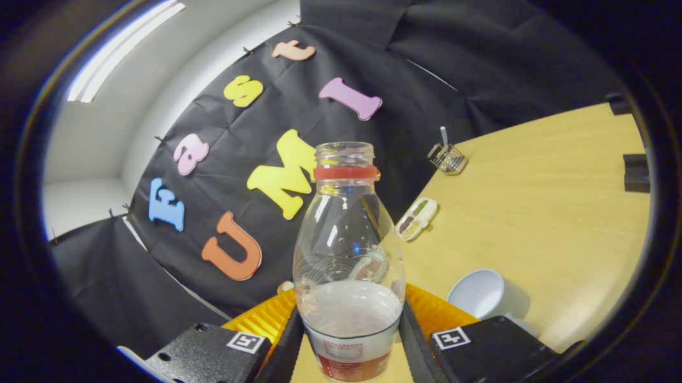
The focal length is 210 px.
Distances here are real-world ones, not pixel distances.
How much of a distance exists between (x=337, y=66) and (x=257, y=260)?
3.766 feet

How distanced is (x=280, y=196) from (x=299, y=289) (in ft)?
2.62

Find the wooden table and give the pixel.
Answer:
(540, 209)

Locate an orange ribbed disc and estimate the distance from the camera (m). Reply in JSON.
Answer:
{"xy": [261, 321], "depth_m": 0.083}

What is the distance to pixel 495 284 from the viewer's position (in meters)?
0.13

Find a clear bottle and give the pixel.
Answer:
(349, 248)

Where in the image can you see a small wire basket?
[447,157]

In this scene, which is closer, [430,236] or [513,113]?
[430,236]

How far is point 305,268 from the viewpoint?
93 mm

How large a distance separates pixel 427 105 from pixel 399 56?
384mm

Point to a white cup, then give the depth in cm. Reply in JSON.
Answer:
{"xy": [479, 292], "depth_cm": 13.7}

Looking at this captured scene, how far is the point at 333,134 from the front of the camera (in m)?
0.87

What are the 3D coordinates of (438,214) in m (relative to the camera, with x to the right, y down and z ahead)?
(0.295, 0.076, 0.587)

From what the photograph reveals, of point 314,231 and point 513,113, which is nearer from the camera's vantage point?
point 314,231

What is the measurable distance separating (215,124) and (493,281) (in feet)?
4.01

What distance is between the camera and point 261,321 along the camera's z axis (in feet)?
0.27

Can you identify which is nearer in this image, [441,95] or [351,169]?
[351,169]

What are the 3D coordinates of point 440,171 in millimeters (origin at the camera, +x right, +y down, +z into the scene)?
(430, -103, 836)

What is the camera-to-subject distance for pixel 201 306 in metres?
0.74

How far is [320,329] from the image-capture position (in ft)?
0.27

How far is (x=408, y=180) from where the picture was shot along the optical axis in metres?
0.84

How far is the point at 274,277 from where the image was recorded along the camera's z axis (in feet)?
2.69
